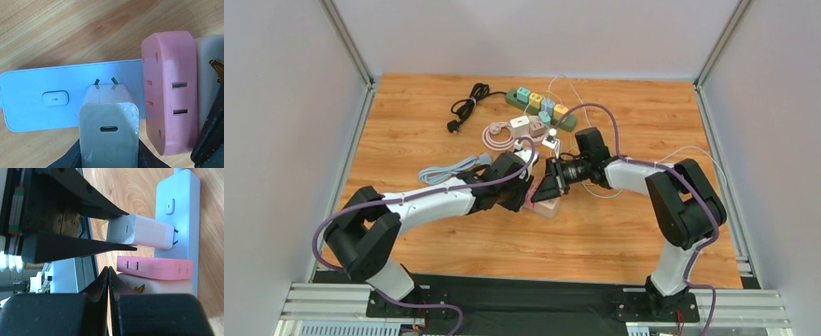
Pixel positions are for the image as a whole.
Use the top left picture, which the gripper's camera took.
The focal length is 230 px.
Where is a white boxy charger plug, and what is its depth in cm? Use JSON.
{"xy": [109, 142], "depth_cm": 11.1}
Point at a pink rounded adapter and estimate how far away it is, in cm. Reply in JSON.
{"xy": [170, 102], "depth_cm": 10.8}
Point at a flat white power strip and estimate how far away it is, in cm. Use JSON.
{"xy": [38, 99], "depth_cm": 15.9}
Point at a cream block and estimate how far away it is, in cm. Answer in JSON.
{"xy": [211, 66], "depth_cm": 10.4}
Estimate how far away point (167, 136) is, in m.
0.111
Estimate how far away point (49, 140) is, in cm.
19.4
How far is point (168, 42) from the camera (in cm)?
10.6
